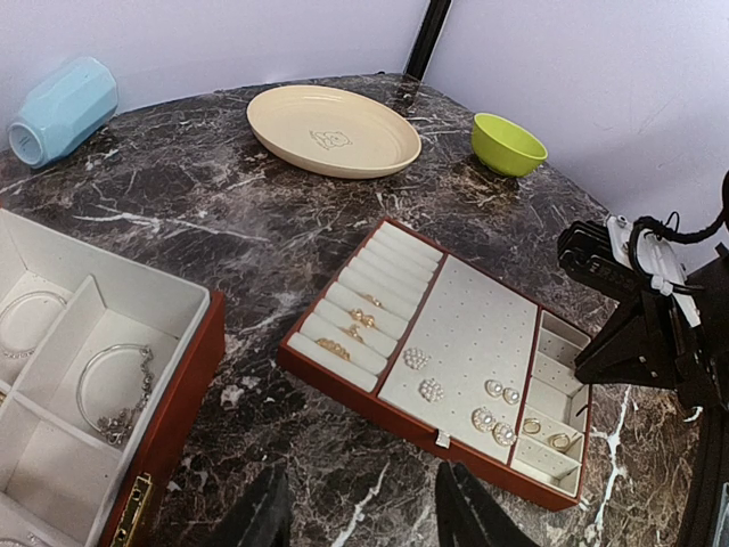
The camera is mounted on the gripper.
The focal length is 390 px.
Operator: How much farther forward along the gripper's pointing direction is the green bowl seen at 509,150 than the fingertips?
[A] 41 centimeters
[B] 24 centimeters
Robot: A
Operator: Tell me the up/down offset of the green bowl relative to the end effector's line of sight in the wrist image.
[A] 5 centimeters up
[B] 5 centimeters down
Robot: A
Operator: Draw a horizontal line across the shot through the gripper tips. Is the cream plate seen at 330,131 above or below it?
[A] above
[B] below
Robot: A
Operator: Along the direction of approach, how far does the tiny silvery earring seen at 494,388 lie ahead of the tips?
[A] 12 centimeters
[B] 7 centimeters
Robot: A
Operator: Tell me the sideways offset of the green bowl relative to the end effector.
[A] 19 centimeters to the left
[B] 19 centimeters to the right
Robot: B
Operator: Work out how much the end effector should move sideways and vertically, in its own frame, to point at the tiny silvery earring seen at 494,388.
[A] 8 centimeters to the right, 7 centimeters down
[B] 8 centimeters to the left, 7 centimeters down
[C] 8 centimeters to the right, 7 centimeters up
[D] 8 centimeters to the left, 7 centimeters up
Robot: A
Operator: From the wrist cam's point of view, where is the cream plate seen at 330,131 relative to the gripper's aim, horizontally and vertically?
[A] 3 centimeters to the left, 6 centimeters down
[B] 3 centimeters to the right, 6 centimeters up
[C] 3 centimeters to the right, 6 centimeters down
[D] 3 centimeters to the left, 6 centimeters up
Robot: D
